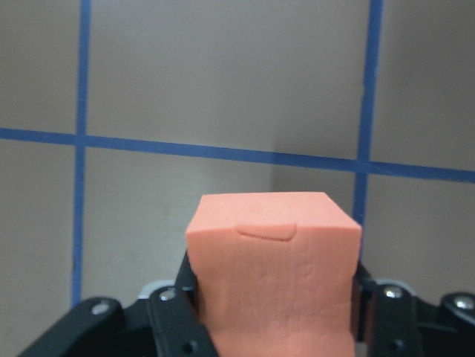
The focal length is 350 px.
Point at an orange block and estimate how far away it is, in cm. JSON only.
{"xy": [272, 256], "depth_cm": 12.2}
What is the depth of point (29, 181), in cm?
30.3
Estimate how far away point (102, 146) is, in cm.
29.2
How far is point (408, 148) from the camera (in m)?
0.260
